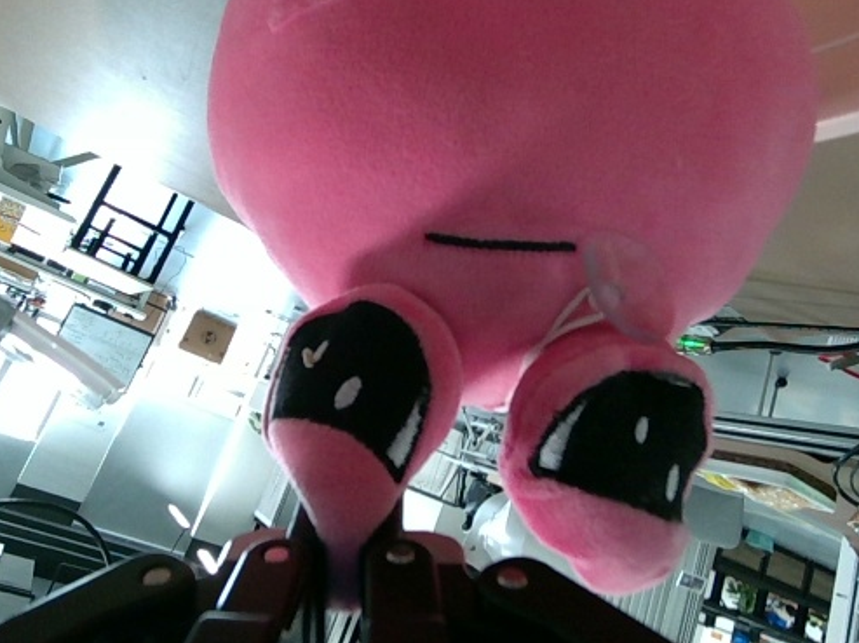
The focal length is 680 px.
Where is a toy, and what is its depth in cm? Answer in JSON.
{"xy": [514, 117], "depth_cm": 13.6}
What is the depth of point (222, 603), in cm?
10.5
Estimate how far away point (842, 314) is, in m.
0.721
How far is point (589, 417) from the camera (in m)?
0.131
